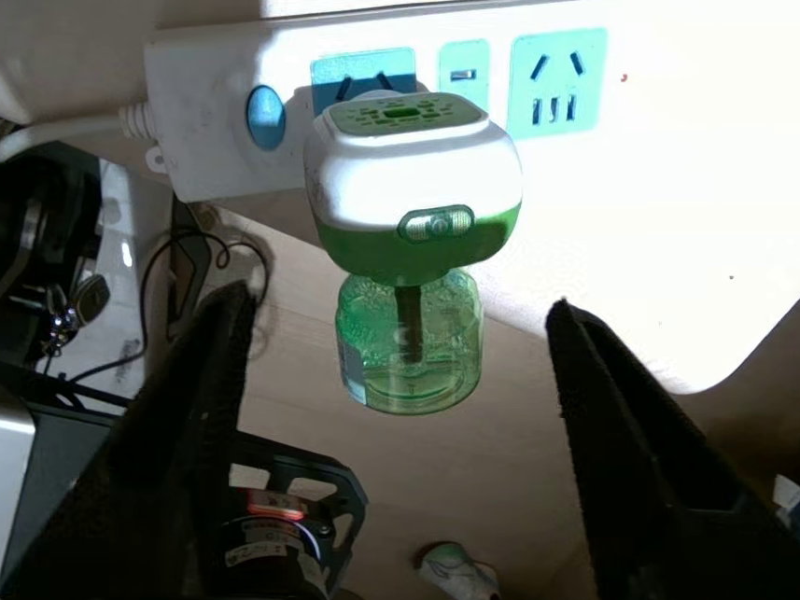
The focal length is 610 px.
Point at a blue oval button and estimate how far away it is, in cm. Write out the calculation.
Pixel: (264, 118)
Opposite edges: (266, 85), (266, 150)
Span in the image = 150 - 85 = 65 px
Real span ~ 2.0 cm
Distance from the camera = focal length * real span / span in the image = 610 * 2.0 / 65 = 18.8 cm
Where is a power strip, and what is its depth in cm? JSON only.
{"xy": [217, 140], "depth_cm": 20.1}
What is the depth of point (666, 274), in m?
0.298
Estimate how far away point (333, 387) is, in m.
1.254
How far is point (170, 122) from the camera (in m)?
0.196
